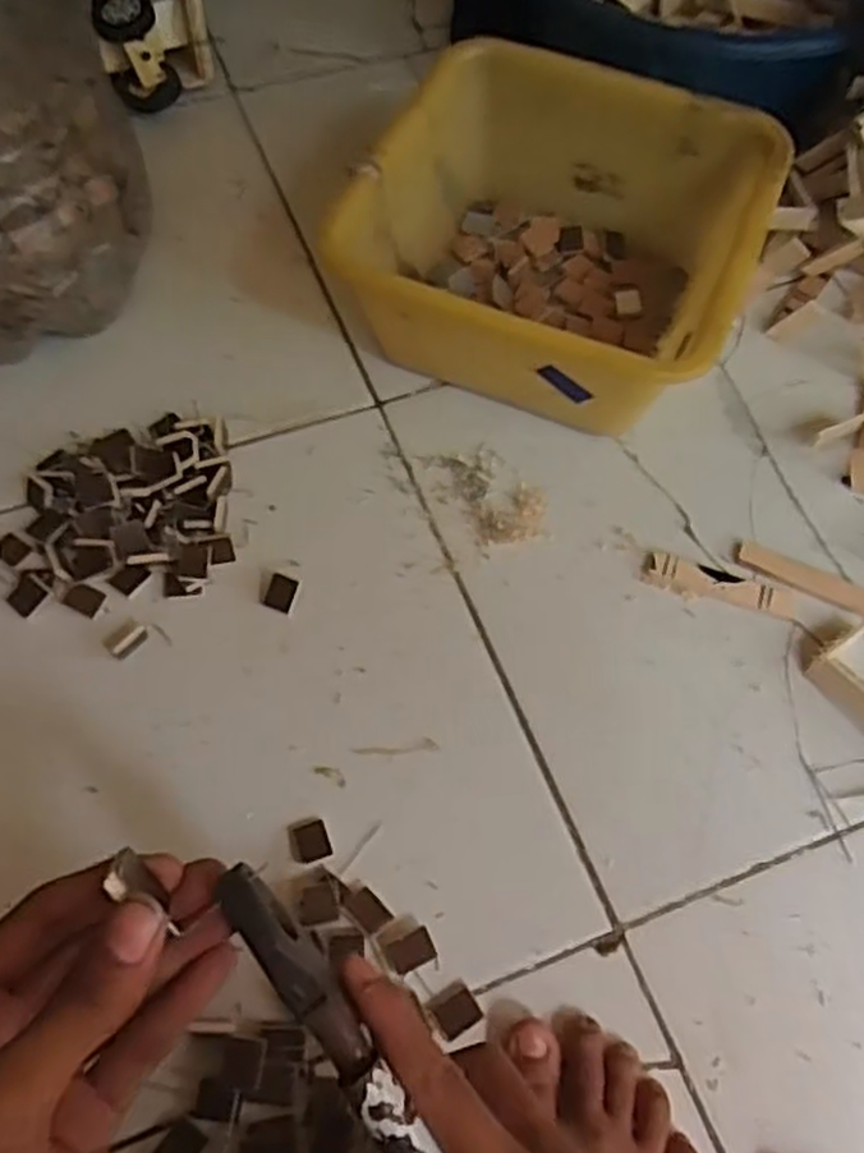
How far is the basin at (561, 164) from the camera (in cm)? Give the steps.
Opposite edges: (359, 167), (745, 297)
Real size ≈ 29.9 cm
Size in pixels = √((745 - 359)² + (297 - 167)²) = 407 px
Focal length ≈ 900 px
Distance from the camera = focal length × real size / size in pixels = 900 × 29.9 / 407 = 66.1 cm
